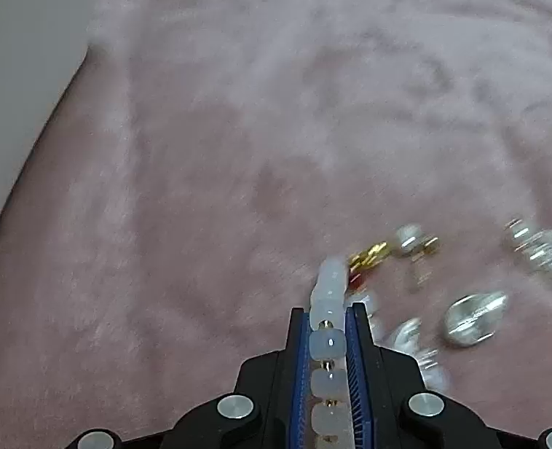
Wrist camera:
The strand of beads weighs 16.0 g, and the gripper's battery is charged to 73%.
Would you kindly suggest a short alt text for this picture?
Black gripper holding a strand of pale beads
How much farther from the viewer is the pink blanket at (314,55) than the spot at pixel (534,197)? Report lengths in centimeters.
approx. 4.0cm
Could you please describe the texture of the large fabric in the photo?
Soft, plush and slightly rumpled
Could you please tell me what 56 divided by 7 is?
It is 8
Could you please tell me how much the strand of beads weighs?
The strand of beads weighs 16.0 g.
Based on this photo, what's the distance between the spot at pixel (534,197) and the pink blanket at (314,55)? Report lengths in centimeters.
approx. 14.7cm
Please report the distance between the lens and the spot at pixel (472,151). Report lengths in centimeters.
approx. 21.9cm
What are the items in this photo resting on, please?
They are resting on a soft, dusty pink fabric.
